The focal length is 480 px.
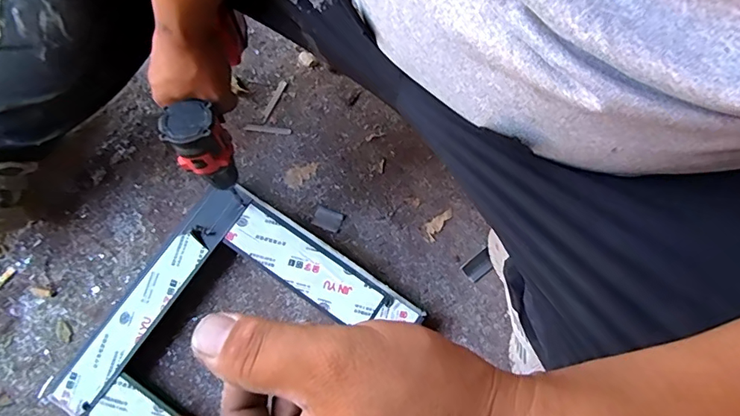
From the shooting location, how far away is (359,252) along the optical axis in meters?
0.733

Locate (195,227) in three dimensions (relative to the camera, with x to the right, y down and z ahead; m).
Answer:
(-0.256, 0.029, 0.700)

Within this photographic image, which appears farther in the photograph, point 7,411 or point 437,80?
point 7,411

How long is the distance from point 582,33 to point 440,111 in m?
0.138

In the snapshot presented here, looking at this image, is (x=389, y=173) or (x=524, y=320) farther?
(x=389, y=173)

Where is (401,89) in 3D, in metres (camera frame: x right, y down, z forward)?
(0.025, -0.094, 0.376)

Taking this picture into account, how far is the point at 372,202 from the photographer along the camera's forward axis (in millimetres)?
754

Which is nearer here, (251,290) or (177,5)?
(177,5)

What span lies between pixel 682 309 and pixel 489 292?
0.469 metres

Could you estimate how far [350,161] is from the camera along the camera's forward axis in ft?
2.517

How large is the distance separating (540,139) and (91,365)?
660mm

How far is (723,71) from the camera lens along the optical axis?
0.686 feet

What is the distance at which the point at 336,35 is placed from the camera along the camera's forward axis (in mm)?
419

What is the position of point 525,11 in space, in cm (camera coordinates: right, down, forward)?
(7.9, -9.9, 24.2)

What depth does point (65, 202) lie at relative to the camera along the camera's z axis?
74.6cm

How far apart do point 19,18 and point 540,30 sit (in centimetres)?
58.2

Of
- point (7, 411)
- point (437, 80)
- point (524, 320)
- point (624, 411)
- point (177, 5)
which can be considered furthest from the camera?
point (7, 411)

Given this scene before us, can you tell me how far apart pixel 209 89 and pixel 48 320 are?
0.460m

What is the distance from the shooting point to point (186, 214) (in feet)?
2.433

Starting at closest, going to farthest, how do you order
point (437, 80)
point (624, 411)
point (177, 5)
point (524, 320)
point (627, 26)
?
1. point (624, 411)
2. point (627, 26)
3. point (437, 80)
4. point (177, 5)
5. point (524, 320)

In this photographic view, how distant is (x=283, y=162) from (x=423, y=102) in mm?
442

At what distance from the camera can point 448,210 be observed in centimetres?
75.4

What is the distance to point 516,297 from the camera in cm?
59.6
